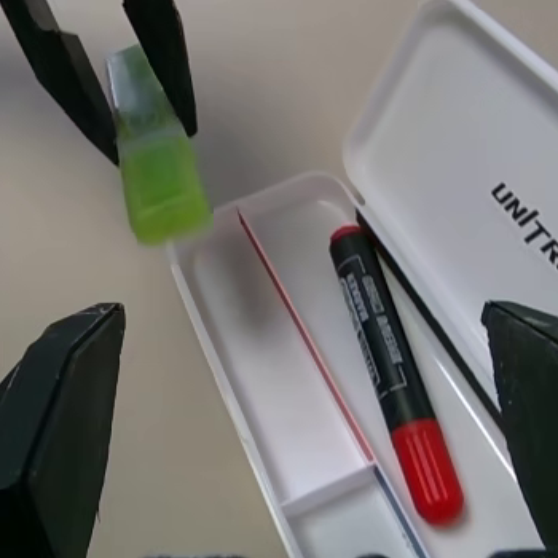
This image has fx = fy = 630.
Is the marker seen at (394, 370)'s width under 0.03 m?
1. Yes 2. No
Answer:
1
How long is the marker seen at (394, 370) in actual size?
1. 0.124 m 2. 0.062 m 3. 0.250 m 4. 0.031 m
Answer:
1
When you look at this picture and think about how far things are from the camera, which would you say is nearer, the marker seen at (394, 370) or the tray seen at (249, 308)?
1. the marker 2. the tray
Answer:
1
